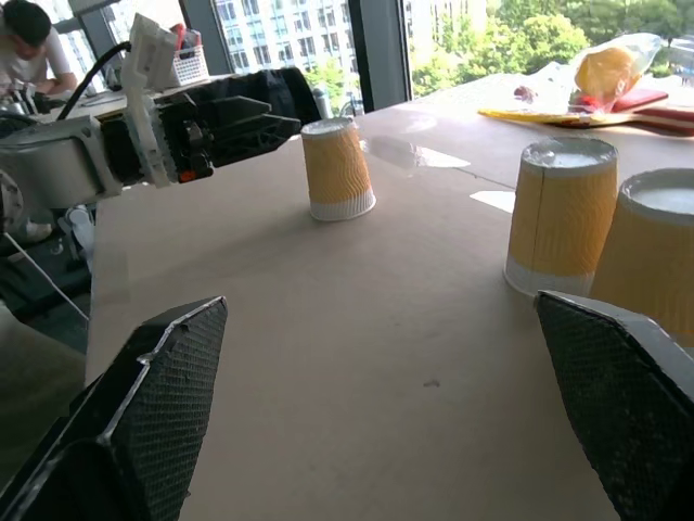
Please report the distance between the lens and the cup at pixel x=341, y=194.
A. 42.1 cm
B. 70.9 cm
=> A
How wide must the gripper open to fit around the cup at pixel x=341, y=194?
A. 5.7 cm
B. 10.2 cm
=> A
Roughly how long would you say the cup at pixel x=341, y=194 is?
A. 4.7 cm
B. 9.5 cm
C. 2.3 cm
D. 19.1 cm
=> B
